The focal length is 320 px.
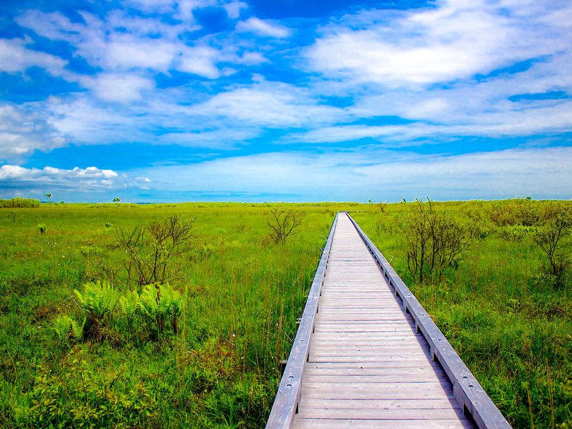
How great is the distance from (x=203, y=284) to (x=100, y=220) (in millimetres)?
19727

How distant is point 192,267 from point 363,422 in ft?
21.4

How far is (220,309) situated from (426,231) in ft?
18.5

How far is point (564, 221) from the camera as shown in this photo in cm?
839

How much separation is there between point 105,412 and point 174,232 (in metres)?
7.93

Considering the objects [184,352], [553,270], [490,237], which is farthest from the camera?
[490,237]

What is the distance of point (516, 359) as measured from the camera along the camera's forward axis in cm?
420

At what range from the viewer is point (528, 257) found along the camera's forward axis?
945 cm

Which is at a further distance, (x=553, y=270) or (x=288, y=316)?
(x=553, y=270)

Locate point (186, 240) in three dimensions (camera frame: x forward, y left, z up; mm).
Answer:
(12159, 3867, -1033)

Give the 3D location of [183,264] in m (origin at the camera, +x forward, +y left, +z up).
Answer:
(8.74, 2.85, -1.40)

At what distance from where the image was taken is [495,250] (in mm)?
10679

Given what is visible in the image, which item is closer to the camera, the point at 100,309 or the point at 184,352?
the point at 184,352

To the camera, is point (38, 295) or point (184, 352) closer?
point (184, 352)

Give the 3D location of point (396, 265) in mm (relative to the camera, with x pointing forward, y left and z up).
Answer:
(9162, -3098, -1448)

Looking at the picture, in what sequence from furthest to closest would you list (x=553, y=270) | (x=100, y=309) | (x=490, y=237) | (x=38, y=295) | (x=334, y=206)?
(x=334, y=206), (x=490, y=237), (x=553, y=270), (x=38, y=295), (x=100, y=309)

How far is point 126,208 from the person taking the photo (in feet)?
175

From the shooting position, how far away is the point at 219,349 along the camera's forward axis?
4.22 meters

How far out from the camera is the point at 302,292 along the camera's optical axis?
6.35 meters

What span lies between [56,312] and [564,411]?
729 centimetres

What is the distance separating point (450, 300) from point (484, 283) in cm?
143

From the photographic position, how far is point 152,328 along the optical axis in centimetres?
491

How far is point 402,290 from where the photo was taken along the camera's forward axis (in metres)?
5.40
